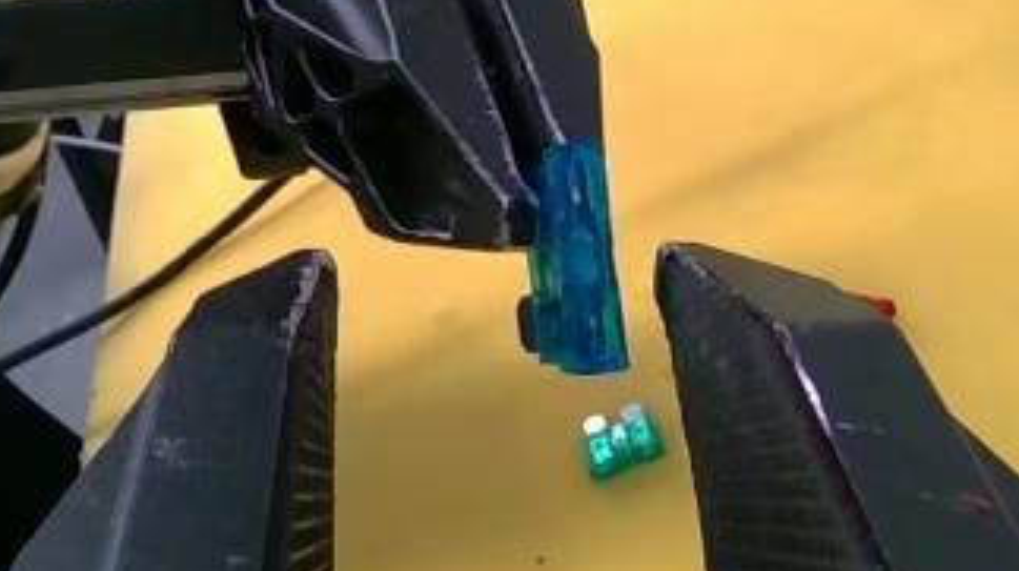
At its longest, the small blue fuse measures roughly 2 cm.
